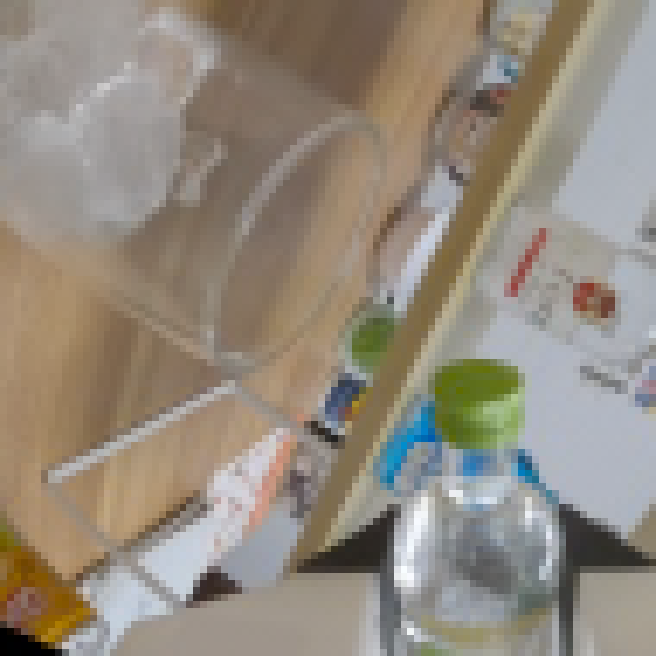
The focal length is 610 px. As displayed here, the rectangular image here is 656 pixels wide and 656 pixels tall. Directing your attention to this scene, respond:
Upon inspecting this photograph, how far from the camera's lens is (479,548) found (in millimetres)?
104

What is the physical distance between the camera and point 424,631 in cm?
11.4

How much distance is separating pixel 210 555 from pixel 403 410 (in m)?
0.562

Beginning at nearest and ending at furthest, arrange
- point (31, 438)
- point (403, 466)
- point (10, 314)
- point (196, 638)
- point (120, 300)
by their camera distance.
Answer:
point (196, 638) → point (120, 300) → point (403, 466) → point (10, 314) → point (31, 438)

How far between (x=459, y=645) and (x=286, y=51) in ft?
0.967

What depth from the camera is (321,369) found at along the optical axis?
699 mm

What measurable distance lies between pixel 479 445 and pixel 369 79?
0.364m

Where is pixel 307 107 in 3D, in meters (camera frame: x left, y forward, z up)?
(0.005, 0.109, 0.041)

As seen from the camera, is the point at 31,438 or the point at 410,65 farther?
the point at 410,65

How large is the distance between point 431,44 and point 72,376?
37.8cm

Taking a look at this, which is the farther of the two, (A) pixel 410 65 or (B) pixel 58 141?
(A) pixel 410 65

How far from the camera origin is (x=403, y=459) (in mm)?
220

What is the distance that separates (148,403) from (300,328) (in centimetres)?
26.8

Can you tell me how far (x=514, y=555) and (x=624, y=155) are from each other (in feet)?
6.293

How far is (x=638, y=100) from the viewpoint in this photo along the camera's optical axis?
162.5cm

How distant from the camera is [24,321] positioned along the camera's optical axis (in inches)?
9.82

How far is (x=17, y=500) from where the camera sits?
303 millimetres

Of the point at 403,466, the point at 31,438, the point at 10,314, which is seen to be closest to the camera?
the point at 403,466

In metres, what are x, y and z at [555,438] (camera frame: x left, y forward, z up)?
(-0.796, 2.048, -0.421)

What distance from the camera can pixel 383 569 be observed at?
0.114m

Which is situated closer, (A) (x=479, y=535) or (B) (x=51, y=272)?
(A) (x=479, y=535)

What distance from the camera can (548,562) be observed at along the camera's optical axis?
0.105 meters

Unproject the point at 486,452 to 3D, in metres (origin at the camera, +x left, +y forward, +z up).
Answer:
(-0.026, 0.100, -0.022)
